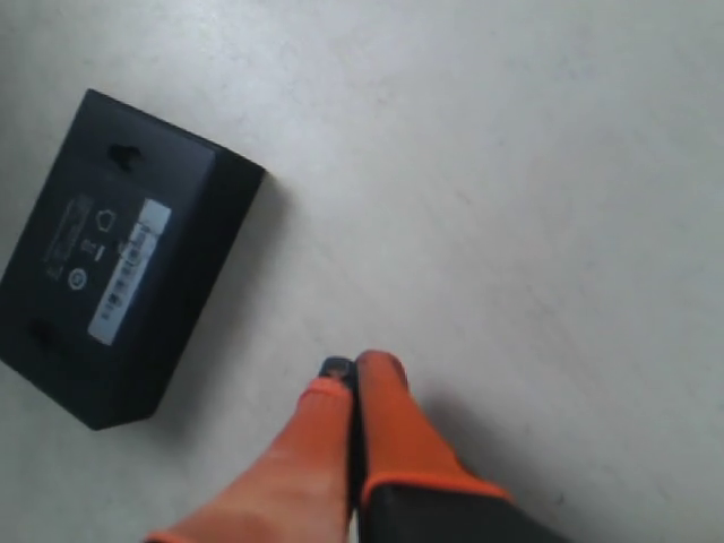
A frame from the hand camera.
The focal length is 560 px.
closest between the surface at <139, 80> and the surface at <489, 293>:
the surface at <489, 293>
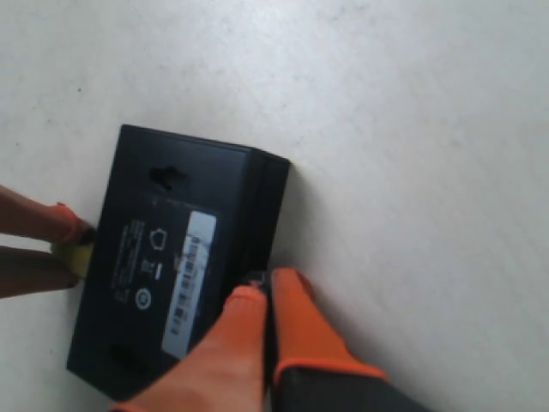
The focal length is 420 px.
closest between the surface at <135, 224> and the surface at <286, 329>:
the surface at <286, 329>
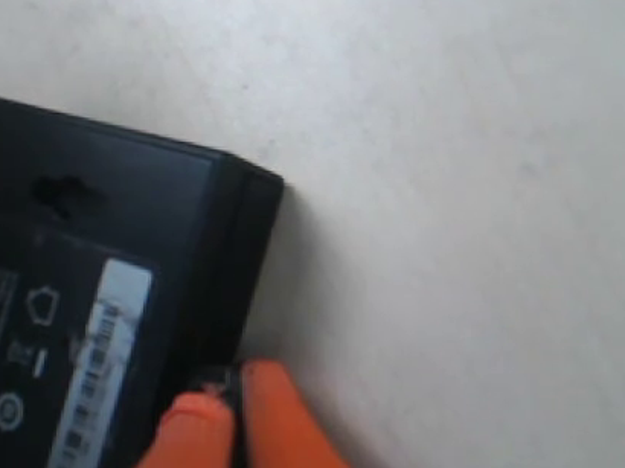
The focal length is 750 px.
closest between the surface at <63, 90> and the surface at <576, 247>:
the surface at <576, 247>
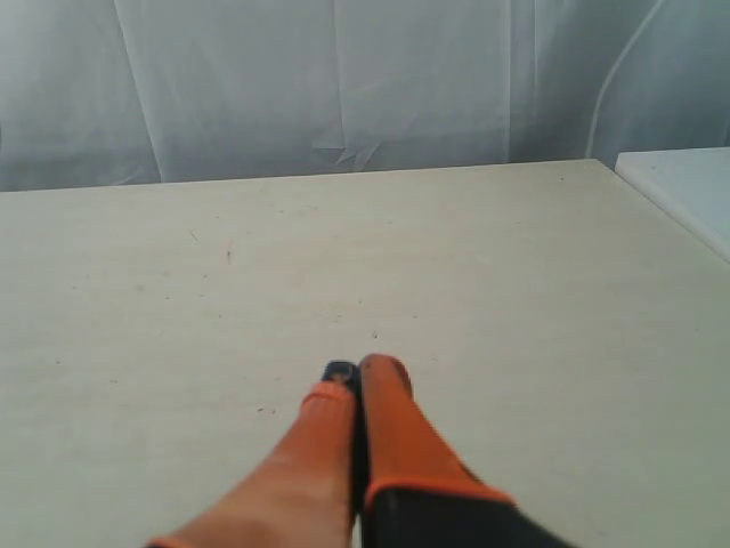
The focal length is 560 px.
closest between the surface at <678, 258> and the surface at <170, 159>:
the surface at <678, 258>
